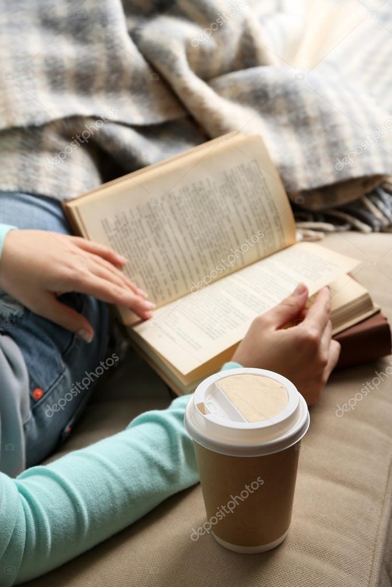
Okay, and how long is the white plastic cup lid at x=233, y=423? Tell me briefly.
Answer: Somewhere around 8.1cm.
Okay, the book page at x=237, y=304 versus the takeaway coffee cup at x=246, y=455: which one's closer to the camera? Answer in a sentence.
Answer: The closer one is the takeaway coffee cup.
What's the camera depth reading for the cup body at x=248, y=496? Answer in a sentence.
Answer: It's roughly 57.4cm from the lens.
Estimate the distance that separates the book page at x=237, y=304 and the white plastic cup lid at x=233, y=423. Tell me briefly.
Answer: Straight line: 27.5cm.
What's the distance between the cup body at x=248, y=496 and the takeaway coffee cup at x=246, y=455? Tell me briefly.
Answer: Roughly 4.3cm.
